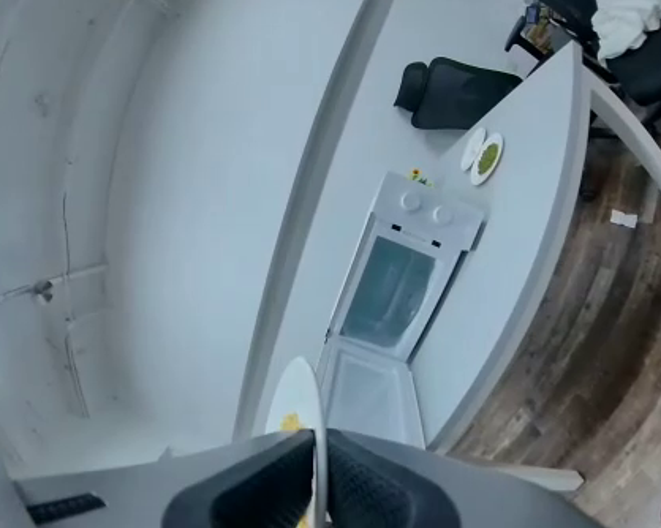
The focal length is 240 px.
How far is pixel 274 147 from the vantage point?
5.011ft

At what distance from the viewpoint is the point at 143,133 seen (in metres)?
1.59

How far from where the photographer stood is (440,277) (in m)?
0.61

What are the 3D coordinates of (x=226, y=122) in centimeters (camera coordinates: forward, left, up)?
(153.5, 70.1, 102.2)

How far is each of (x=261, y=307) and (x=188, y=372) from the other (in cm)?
98.1

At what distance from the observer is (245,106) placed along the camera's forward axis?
1513 mm

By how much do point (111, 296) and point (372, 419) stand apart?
2.55 m

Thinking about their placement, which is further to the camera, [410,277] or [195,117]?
[195,117]

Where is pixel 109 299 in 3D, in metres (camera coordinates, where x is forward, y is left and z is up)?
(1.763, 2.114, -0.244)

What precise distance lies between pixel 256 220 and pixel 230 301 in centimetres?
61.8

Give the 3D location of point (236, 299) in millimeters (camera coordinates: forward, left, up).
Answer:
(1652, 688, -246)

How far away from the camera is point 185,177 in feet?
5.24

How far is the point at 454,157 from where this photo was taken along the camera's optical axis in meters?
0.95

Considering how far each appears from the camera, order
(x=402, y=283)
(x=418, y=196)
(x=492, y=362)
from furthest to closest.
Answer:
(x=402, y=283) → (x=418, y=196) → (x=492, y=362)

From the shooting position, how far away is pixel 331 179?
1635 mm

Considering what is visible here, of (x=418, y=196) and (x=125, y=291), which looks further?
(x=125, y=291)

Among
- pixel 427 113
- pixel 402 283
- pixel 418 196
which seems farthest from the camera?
pixel 427 113

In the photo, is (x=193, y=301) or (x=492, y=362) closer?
(x=492, y=362)

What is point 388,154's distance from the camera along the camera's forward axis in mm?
1592

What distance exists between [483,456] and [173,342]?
2.40 metres

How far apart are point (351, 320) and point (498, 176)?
0.57m

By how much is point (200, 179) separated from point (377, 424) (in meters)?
1.83

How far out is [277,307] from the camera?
5.761 feet
